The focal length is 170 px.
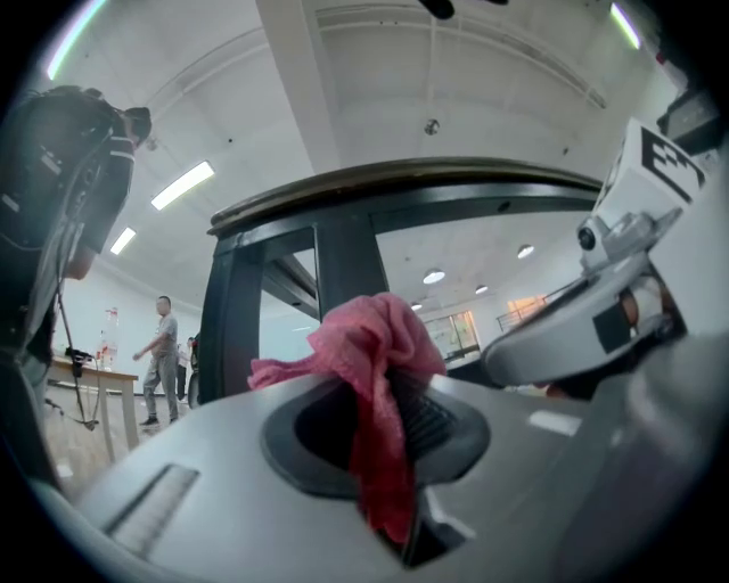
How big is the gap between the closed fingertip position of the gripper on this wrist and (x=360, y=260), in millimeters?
82

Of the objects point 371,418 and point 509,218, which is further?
point 509,218

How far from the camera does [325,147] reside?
1019 millimetres

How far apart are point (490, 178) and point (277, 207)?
0.26 meters

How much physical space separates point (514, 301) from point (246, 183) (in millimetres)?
8379

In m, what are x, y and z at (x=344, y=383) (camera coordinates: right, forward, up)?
(-0.011, 0.081, -0.052)

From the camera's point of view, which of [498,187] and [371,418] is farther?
[498,187]

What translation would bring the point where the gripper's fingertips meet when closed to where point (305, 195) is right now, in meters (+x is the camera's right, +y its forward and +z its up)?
(-0.072, 0.054, 0.147)

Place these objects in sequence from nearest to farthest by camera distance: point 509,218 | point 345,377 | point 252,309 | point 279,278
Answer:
point 345,377
point 252,309
point 279,278
point 509,218

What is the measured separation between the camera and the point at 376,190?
168 mm

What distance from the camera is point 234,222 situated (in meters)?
0.17

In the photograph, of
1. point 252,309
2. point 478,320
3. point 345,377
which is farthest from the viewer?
point 478,320

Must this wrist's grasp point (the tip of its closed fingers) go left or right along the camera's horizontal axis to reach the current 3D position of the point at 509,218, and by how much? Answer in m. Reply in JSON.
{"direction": "right", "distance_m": 3.318}

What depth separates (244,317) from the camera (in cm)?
16.0

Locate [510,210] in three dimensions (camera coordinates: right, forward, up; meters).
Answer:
(0.200, 0.185, 0.102)

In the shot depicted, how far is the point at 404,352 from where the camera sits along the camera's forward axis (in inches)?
3.84

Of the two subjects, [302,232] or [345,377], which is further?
[302,232]

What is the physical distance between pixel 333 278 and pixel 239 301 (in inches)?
4.42

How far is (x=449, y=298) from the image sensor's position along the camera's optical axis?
252.28 inches

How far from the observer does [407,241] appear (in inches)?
143.26

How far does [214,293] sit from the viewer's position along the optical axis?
144 mm

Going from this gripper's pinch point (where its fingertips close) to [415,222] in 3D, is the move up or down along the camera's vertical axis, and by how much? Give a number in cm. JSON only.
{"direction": "up", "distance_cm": 12.4}

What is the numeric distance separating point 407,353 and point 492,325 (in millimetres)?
8258

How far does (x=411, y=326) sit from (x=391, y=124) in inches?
80.85

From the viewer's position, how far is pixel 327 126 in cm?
89.8

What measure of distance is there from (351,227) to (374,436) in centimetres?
16.2

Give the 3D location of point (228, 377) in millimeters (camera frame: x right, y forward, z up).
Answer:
(-121, 116, -83)
